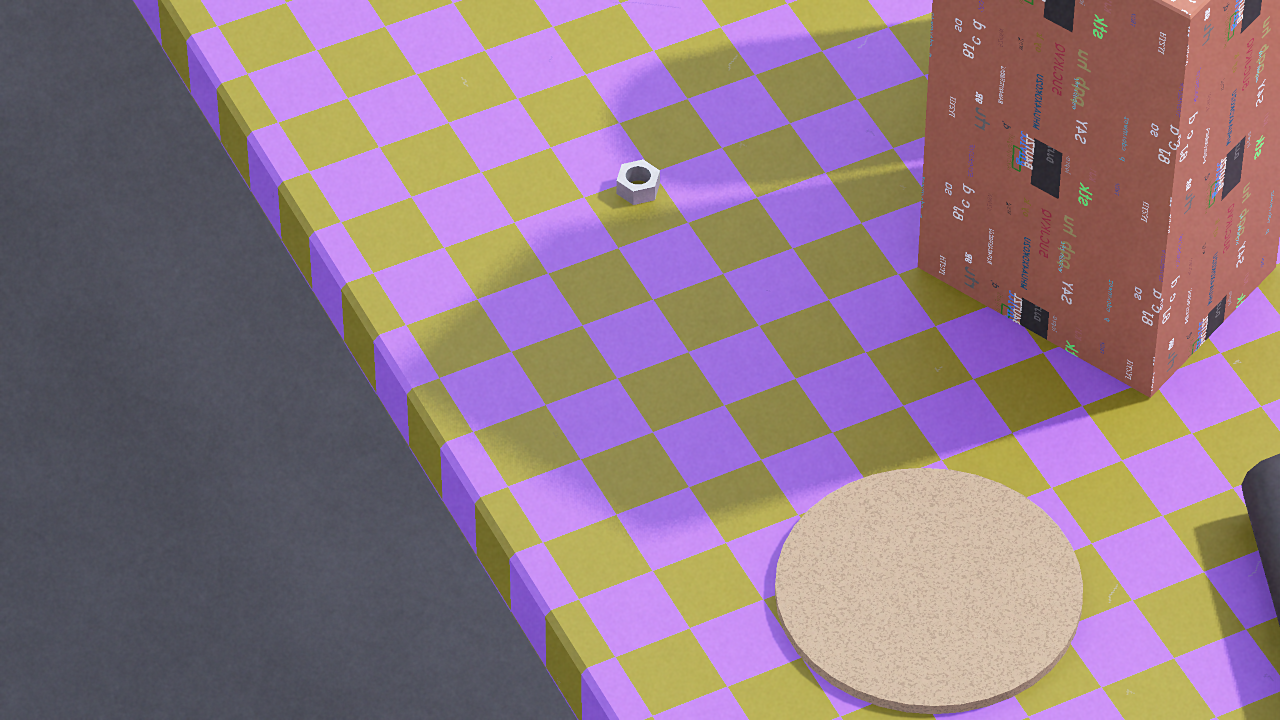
The spot at pixel (1154, 683) nearer to the lens than the spot at pixel (85, 237)?
Answer:
yes
Looking at this photo, what's the depth of the nut at (636, 174) (cm)? Use a full sentence.
Answer:
From the lens, the nut at (636, 174) is about 178 cm away.
Compute the depth of the coaster at (928, 590) in camera coordinates. In cm, please. Use a full sentence.
Answer:
The coaster at (928, 590) appears at a camera distance of 166 cm.
Tell me if the spot at pixel (1219, 510) is nearer to the camera than 400 cm.
Answer:
yes
The spot at pixel (901, 475) — depth (cm)? Use a full sentence.
Answer:
The estimated depth of the spot at pixel (901, 475) from the camera is 169 cm.
What's the camera's distance to the spot at pixel (1258, 472) (cm)? Use a full sentence.
Answer:
From where the picture was taken, the spot at pixel (1258, 472) is about 167 cm away.
Any idea how far the nut at (636, 174) is from the spot at pixel (1219, 510) (cm)? Use a full sentence.
Answer:
The real-world distance between the nut at (636, 174) and the spot at pixel (1219, 510) is approximately 23 cm.
